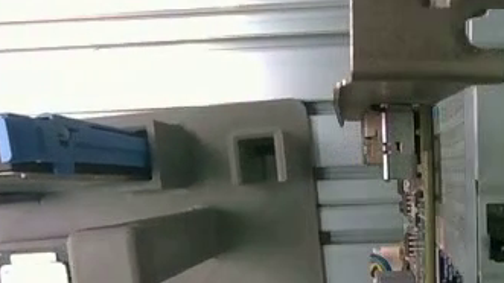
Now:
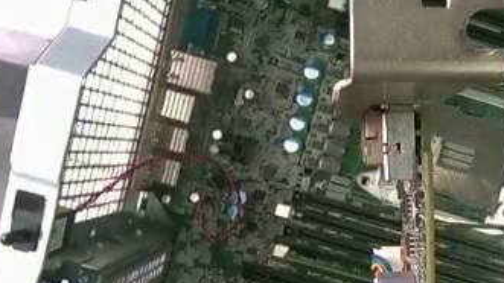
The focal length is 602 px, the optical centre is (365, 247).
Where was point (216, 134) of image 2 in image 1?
hidden
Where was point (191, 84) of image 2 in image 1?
hidden
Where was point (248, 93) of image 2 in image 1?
out of view
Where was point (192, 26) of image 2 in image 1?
hidden
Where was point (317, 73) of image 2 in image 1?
out of view
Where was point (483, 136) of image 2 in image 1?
out of view
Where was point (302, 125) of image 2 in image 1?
out of view
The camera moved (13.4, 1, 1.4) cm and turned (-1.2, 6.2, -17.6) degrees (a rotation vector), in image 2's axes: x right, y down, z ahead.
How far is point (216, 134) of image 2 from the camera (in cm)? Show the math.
In image 1: hidden, so can't triangulate
Depth by eye: about 32.3 cm
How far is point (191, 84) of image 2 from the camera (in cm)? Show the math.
In image 1: hidden, so can't triangulate
Depth by eye: about 30.3 cm
